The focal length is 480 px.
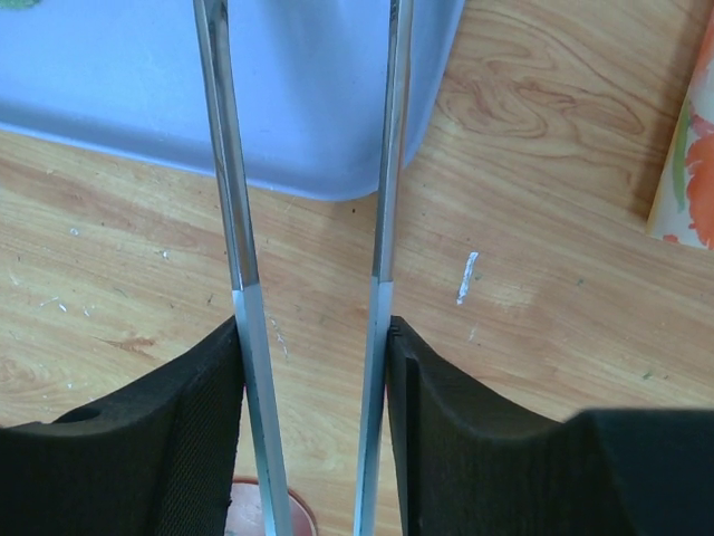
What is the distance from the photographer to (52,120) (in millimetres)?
178

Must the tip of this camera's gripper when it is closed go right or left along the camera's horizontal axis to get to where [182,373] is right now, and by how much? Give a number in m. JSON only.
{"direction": "left", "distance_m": 0.023}

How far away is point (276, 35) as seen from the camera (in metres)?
0.169

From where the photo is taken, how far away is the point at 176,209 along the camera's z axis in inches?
7.79

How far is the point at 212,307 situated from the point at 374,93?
0.117m

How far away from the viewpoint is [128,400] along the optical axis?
8.2 cm

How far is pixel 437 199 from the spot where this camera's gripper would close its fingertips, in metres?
0.082

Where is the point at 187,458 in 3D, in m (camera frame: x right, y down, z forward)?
(-0.030, 0.034, 0.085)

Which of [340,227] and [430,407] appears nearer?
[430,407]

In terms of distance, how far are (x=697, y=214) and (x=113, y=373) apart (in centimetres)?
25.7

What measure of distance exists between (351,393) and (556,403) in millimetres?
103

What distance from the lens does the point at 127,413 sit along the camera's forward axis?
0.240 ft

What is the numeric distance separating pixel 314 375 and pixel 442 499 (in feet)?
0.552

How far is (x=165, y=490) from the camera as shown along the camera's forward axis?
0.243ft

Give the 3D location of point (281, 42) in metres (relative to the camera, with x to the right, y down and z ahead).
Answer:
(-0.027, -0.081, 0.171)

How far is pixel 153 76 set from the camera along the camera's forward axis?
0.571 feet

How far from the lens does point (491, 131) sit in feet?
0.615

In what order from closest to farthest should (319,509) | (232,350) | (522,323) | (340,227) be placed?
(232,350)
(340,227)
(522,323)
(319,509)

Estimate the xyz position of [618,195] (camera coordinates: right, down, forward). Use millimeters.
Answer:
(107, -30, 200)

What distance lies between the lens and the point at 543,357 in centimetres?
23.3

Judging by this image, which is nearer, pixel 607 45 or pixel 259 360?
pixel 259 360

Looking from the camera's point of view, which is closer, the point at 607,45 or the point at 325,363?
the point at 607,45

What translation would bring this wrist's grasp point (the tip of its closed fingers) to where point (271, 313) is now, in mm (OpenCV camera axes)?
(-27, 2, 71)

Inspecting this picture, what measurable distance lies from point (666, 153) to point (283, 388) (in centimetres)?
19.5

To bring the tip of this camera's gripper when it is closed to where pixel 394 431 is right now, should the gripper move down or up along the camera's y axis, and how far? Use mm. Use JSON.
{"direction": "down", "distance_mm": 25}

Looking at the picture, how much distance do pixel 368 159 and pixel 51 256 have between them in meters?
0.145

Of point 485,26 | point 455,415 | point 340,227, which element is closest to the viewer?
point 455,415
